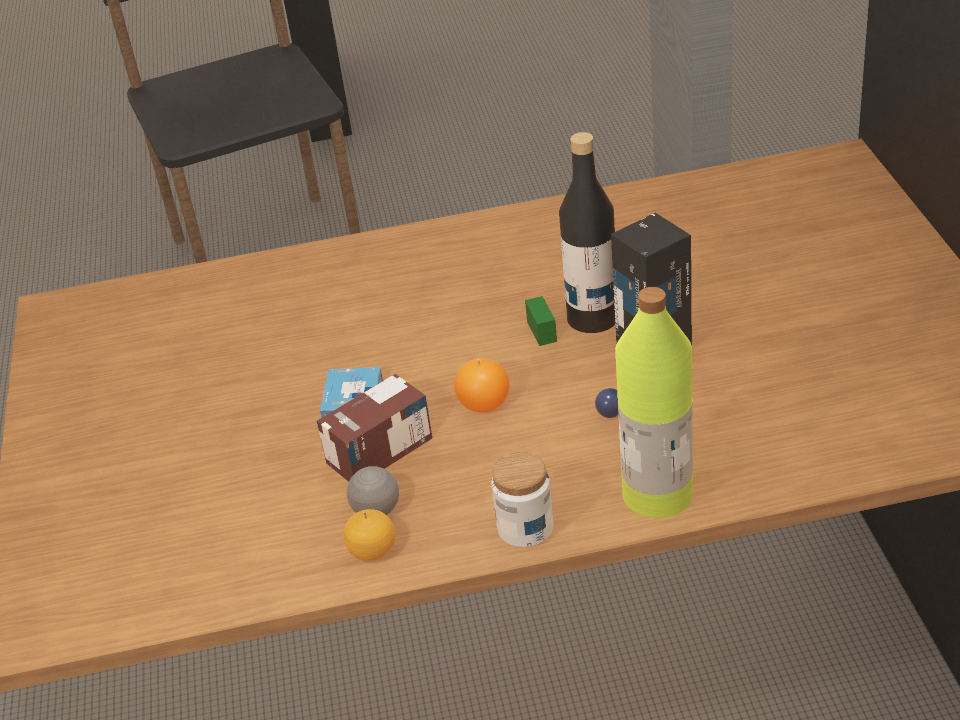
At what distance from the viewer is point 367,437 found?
1837 mm

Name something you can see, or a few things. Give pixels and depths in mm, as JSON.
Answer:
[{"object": "ball", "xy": [607, 403], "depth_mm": 1895}, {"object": "box", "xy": [375, 427], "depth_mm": 1839}]

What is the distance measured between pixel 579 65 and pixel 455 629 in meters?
2.194

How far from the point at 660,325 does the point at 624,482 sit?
248mm

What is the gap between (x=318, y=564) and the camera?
176.4 centimetres

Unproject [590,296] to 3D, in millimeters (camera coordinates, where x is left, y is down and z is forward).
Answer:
(-156, -90, 2026)

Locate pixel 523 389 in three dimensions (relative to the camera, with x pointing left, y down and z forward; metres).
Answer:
(-0.060, 0.041, 1.985)

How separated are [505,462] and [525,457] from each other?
2.5cm

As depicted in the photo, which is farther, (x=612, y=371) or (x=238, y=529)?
(x=612, y=371)

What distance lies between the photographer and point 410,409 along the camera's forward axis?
6.129ft

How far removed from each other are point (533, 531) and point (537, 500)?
0.048m

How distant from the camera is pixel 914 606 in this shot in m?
2.589

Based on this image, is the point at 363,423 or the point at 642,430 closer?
the point at 642,430

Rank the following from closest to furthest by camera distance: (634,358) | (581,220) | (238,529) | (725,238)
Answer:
(634,358), (238,529), (581,220), (725,238)

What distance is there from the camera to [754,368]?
77.59 inches

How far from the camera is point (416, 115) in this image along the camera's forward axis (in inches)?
164.50

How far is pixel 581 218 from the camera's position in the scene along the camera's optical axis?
194.9 cm

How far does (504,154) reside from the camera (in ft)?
12.987
